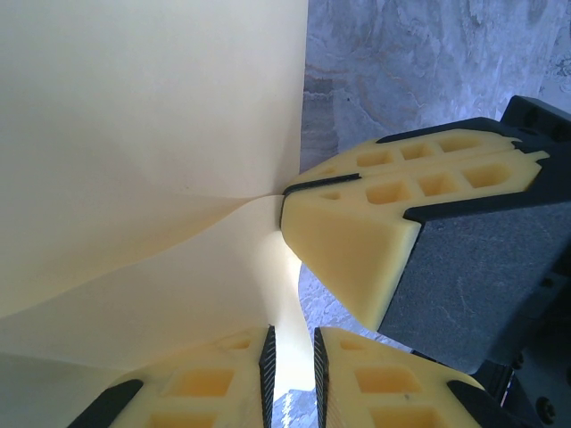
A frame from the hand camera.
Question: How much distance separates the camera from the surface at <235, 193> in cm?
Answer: The depth is 9.1 cm.

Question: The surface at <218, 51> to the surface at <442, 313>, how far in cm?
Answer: Best guess: 8.0 cm.

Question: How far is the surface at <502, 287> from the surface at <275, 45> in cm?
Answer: Approximately 7.9 cm.

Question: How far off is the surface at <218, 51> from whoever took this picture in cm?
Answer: 7.4 cm or so.

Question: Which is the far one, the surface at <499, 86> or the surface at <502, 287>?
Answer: Looks like the surface at <499, 86>.

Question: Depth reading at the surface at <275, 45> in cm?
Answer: That's 8.6 cm.

